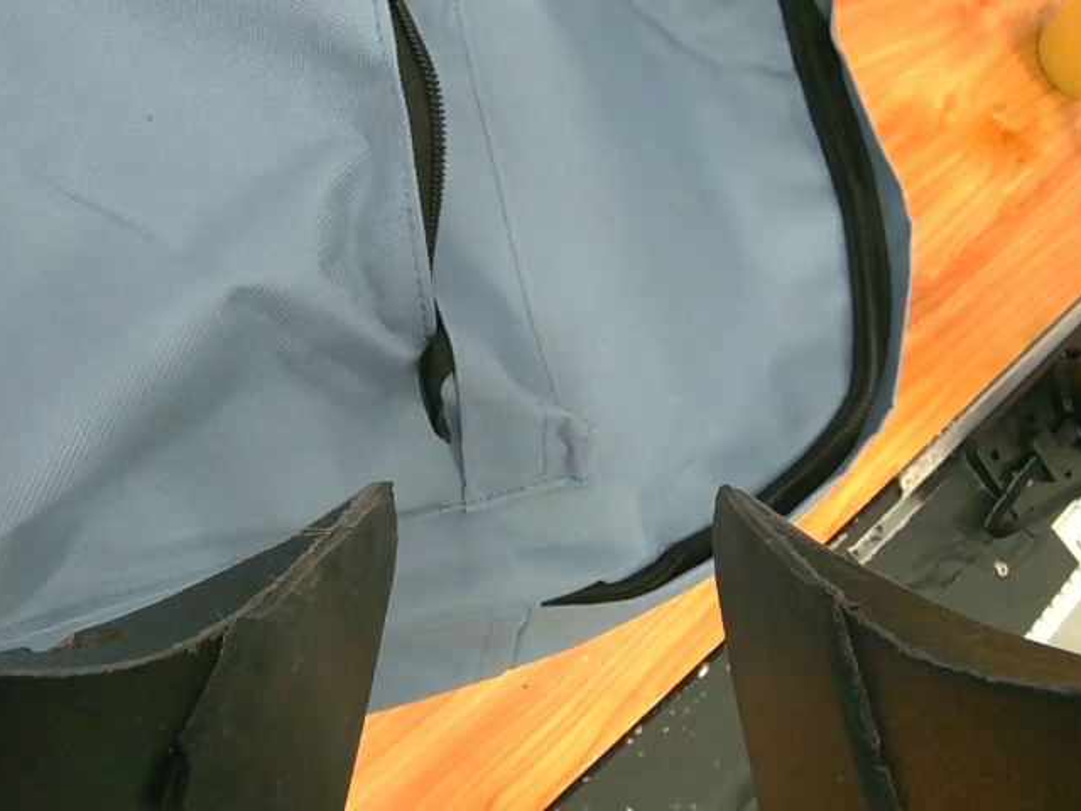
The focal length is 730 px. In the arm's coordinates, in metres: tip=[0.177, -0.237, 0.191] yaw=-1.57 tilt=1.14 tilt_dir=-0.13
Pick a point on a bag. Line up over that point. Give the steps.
Bag: pixel (235, 228)
Spot straight below the gripper: (470, 528)
Gap right in the image ≈ -0.075 m
Gap up in the image ≈ 0.075 m
Image right, in the arm's axes = (cos(yaw), sin(yaw)) = (cos(-1.57), sin(-1.57)) = (0.001, -1.000)
Image up, in the arm's axes = (-sin(yaw), cos(yaw)) = (1.000, 0.001)
Move = gap right × image right + gap up × image up = -0.075 × (0.001, -1.000) + 0.075 × (1.000, 0.001) = (0.075, 0.075) m
New position = tip + move = (0.177, -0.237) + (0.075, 0.075) = (0.252, -0.162) m
Length of the move = √(0.075² + 0.075²) = 0.106 m
Lined up before moving (within 0.02 m)? 0.106 ≥ 0.02, so no
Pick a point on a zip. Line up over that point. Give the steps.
Zip: pixel (808, 473)
Spot straight below the gripper: (470, 528)
Gap right in the image ≈ 0.142 m
Gap up in the image ≈ 0.028 m
Image right, in the arm's axes = (cos(yaw), sin(yaw)) = (cos(-1.57), sin(-1.57)) = (0.001, -1.000)
Image up, in the arm's axes = (-sin(yaw), cos(yaw)) = (1.000, 0.001)
Move = gap right × image right + gap up × image up = 0.142 × (0.001, -1.000) + 0.028 × (1.000, 0.001) = (0.028, -0.142) m
New position = tip + move = (0.177, -0.237) + (0.028, -0.142) = (0.205, -0.379) m
Length of the move = √(0.028² + (-0.142)²) = 0.145 m
Lined up before moving (within 0.02 m)? 0.145 ≥ 0.02, so no
